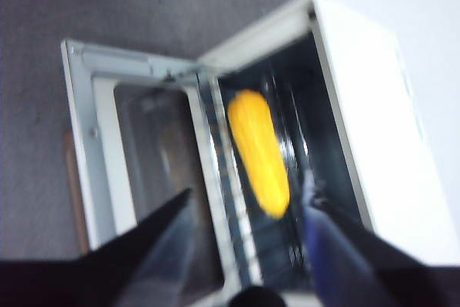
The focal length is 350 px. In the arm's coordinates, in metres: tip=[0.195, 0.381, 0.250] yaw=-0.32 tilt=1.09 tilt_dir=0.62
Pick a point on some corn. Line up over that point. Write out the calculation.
Corn: at (260, 153)
Where the gripper would land: (21, 241)
Error right in the image ≈ 0.159 m
Error up in the image ≈ 0.094 m
Image right, in the arm's axes = (cos(yaw), sin(yaw)) = (cos(-0.32), sin(-0.32)) = (0.949, -0.315)
Image up, in the arm's axes = (-sin(yaw), cos(yaw)) = (0.315, 0.949)
Move = error right * image right + error up * image up = 0.159 * (0.949, -0.315) + 0.094 * (0.315, 0.949) = (0.181, 0.039) m
Goal = tip + move = (0.195, 0.381) + (0.181, 0.039) = (0.376, 0.420) m
Length of the move = sqrt(0.181^2 + 0.039^2) = 0.185 m
Lined up before moving (within 0.02 m)? 0.185 >= 0.02, so no
